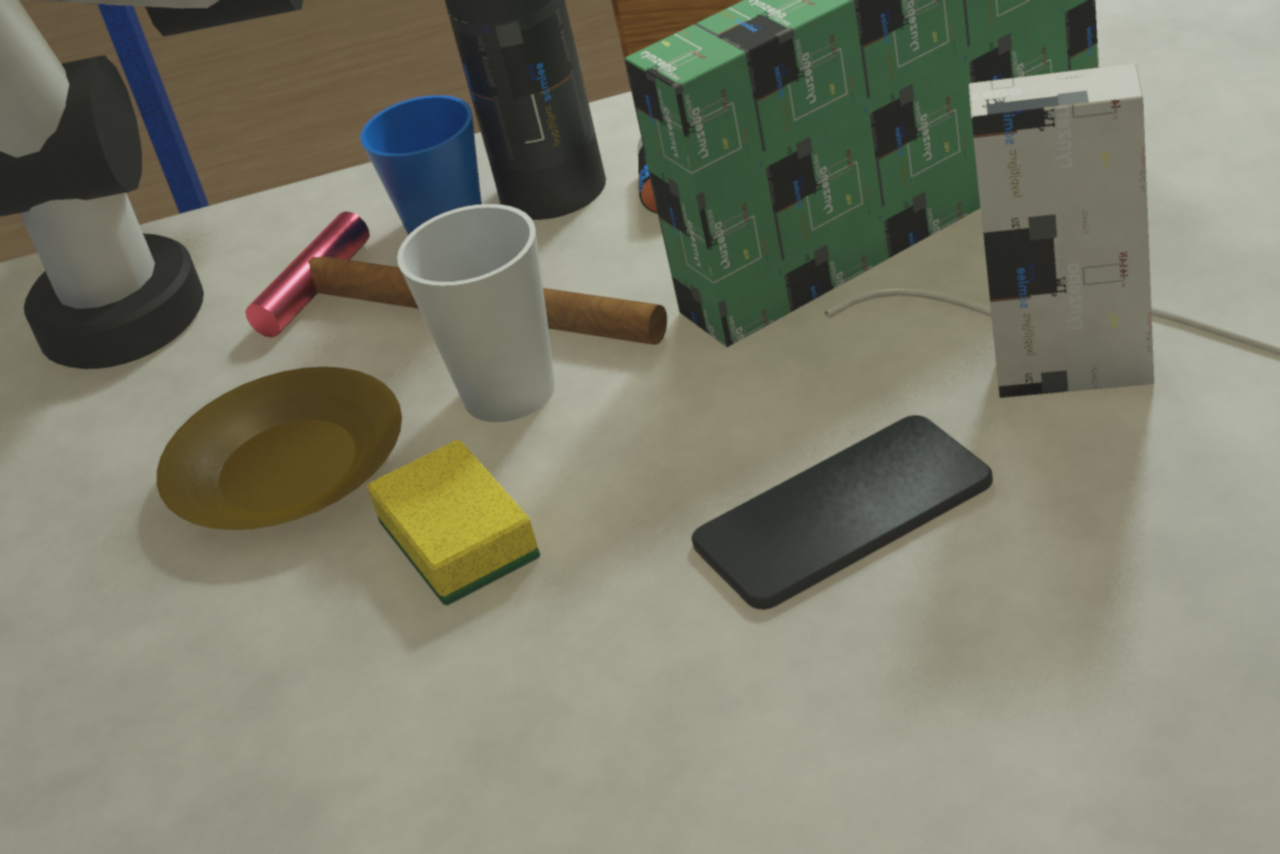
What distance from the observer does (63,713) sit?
1.073 metres

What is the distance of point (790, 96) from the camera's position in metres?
1.152

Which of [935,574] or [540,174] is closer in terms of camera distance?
[935,574]

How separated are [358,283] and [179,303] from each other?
123 mm

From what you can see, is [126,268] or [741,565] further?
[126,268]

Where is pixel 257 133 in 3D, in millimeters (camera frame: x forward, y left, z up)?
(3570, 680, 522)

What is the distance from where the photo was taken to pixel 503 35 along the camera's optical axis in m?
1.283

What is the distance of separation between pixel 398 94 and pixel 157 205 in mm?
473

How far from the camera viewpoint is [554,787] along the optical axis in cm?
96.6

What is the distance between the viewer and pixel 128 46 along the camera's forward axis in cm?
277.2

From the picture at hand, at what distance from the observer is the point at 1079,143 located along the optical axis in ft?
3.352

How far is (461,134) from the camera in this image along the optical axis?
1323 millimetres

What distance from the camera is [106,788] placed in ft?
3.356

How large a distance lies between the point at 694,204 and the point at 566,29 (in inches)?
8.57

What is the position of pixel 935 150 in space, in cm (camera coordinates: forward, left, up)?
(123.5, -18.2, 17.0)

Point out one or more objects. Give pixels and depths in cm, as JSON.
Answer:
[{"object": "phone", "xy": [840, 511], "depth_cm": 106.9}, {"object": "box", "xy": [1065, 229], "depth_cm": 105.5}]

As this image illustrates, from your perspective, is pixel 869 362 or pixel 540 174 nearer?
pixel 869 362

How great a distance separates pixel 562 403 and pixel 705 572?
0.185 metres
